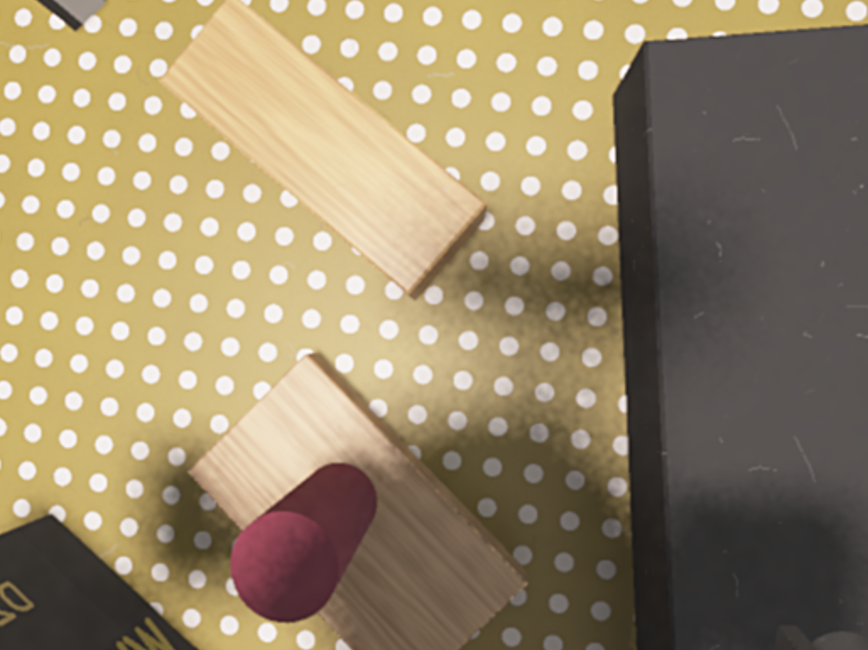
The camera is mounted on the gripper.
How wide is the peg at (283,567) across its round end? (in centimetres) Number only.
2.0

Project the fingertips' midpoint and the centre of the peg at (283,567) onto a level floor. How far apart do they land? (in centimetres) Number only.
1.6

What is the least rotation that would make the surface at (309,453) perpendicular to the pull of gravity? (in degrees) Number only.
0

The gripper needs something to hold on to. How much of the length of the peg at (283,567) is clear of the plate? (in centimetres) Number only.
6.0

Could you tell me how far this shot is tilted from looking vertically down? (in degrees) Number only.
3

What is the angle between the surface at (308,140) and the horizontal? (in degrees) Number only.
0

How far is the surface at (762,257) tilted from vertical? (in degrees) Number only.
90

